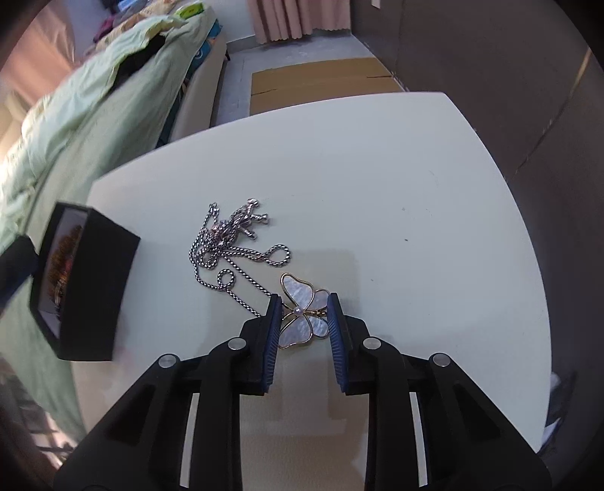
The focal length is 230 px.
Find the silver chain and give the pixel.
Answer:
[230,242]

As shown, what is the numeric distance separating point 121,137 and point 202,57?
671mm

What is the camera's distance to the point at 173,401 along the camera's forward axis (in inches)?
1.94

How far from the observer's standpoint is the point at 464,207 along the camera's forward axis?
136mm

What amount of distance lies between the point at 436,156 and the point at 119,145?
0.45 meters

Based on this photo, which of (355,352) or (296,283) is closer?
(355,352)

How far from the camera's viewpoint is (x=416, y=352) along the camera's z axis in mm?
112

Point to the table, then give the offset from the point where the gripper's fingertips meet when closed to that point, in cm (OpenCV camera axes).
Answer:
(377,169), offset (5.3, -8.9, 2.7)

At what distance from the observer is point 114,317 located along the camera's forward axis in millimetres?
138

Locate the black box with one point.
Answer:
(95,284)

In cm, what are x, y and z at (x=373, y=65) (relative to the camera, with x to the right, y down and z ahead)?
(36.7, -90.9, 90.0)

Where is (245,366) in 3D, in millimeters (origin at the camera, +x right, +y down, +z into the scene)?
(-19, 42, 69)

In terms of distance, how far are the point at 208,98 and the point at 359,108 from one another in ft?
2.66

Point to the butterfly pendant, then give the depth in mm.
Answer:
(302, 313), 130 mm

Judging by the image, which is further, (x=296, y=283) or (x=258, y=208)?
(x=258, y=208)

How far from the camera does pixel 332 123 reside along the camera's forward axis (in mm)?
178

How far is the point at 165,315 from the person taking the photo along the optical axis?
14.0cm

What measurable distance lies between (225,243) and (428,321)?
5.48 inches

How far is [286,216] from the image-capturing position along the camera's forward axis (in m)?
0.15

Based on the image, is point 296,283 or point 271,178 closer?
point 296,283

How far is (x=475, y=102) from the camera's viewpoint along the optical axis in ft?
1.42
